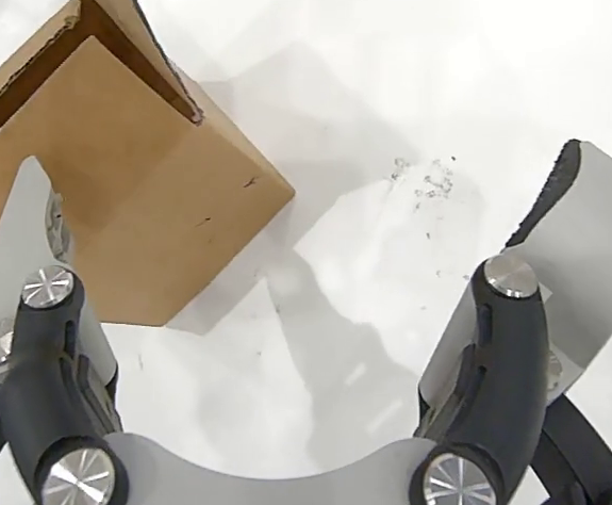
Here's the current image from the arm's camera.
### Is the surface at (22,243) further away from the camera than the carton at (105,190)?
No.

### Need the farther of the surface at (543,64) and the surface at (189,14) from the camera.
The surface at (189,14).

### Measure how far the surface at (543,64) and the carton at (105,190) are from each other. (Unit: metres) No need to be exact.
0.16m.

